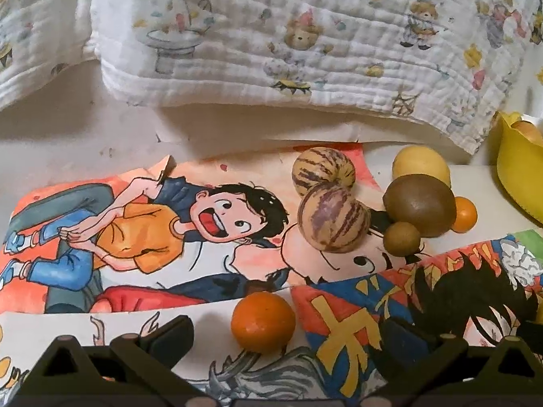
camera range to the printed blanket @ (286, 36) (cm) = 18.2
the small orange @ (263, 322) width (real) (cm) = 3.4
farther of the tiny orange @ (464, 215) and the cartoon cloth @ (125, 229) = tiny orange
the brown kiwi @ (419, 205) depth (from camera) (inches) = 8.7
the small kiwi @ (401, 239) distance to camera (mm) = 213
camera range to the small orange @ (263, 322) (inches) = 5.7
